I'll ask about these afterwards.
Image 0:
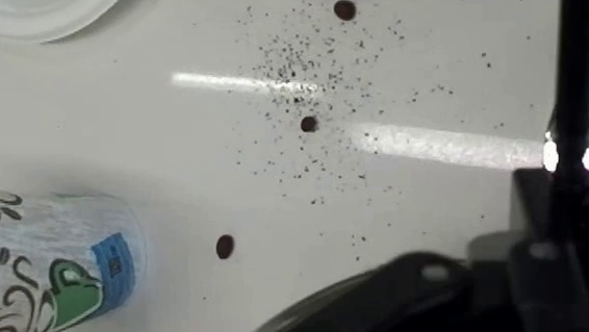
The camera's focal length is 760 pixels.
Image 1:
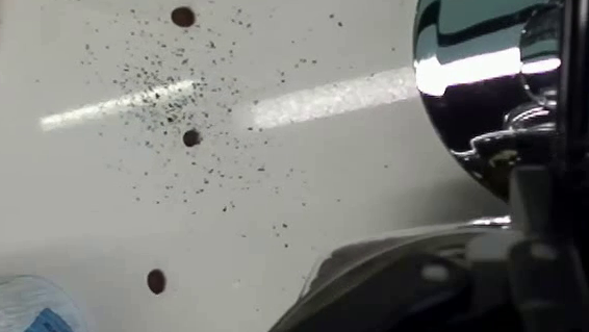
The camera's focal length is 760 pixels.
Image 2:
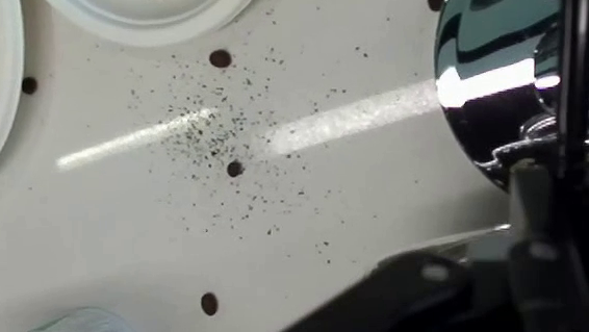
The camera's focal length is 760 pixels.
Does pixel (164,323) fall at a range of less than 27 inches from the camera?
yes

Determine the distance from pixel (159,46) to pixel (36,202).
~4.9 inches

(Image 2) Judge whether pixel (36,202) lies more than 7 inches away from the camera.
yes

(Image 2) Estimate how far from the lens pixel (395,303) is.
~4.4 inches

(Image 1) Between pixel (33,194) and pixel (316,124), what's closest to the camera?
pixel (316,124)

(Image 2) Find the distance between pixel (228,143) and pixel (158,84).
~1.7 inches

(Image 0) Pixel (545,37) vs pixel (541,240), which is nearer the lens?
pixel (541,240)

